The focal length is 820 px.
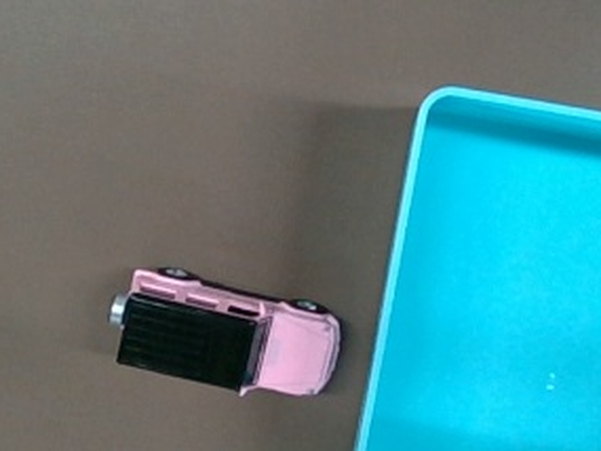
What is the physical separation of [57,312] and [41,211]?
0.061 m

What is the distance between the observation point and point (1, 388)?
1.636ft

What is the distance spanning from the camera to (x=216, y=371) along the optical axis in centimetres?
45.0

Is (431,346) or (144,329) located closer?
(144,329)

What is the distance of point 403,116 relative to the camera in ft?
1.542

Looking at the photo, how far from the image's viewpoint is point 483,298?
48.3 cm

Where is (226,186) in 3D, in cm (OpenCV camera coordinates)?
(-4.3, -2.2, 47.9)

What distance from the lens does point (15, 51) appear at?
1.541 ft

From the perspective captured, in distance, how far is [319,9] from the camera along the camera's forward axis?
46.2cm

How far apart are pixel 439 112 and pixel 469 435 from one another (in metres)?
0.197

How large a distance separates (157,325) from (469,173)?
197 millimetres

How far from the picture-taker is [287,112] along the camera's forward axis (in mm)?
471

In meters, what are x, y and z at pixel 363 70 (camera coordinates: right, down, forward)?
(0.036, -0.088, 0.467)

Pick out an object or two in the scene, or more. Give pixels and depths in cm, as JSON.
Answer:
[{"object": "jeep", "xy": [226, 344], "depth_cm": 44.7}]

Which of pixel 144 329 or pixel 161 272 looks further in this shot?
pixel 161 272

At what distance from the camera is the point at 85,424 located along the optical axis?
1.643 ft

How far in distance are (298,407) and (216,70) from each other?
20.7 centimetres

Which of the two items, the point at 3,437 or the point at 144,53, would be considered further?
the point at 3,437
